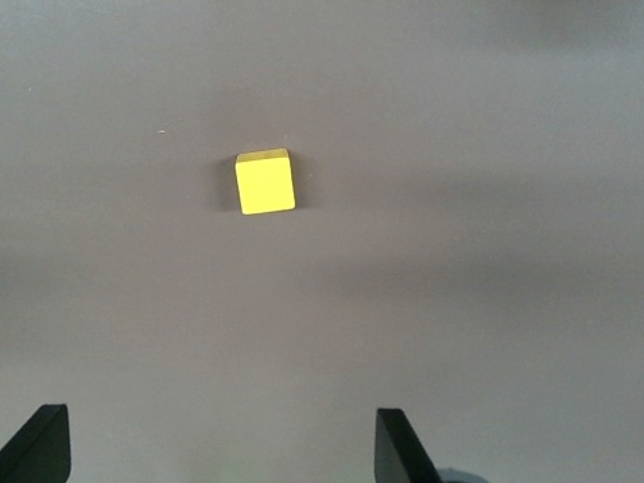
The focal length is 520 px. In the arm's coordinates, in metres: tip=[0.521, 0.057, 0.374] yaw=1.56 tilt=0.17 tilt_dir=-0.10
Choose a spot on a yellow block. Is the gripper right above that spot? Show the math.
Yellow block: at (263, 172)
Where the gripper would land: (251, 194)
Error right in the image ≈ 0.011 m
Error up in the image ≈ 0.021 m
Image right, in the arm's axes = (cos(yaw), sin(yaw)) = (cos(1.56), sin(1.56)) = (0.011, 1.000)
Image up, in the arm's axes = (-sin(yaw), cos(yaw)) = (-1.000, 0.011)
Move = error right * image right + error up * image up = 0.011 * (0.011, 1.000) + 0.021 * (-1.000, 0.011) = (-0.021, 0.011) m
New position = tip + move = (0.521, 0.057) + (-0.021, 0.011) = (0.500, 0.068) m
Length of the move = sqrt((-0.021)^2 + 0.011^2) = 0.024 m
Lined up (within 0.02 m)? 0.024 >= 0.02, so no
